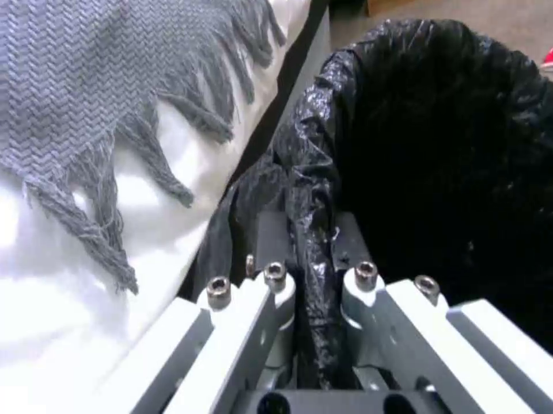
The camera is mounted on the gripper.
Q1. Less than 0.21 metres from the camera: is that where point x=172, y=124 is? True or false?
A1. false

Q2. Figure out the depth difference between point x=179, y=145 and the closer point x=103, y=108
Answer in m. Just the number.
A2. 0.065

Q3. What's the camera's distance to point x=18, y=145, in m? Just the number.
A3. 0.188

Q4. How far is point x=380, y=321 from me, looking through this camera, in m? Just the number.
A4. 0.082

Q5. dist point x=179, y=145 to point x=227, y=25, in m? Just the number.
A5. 0.161

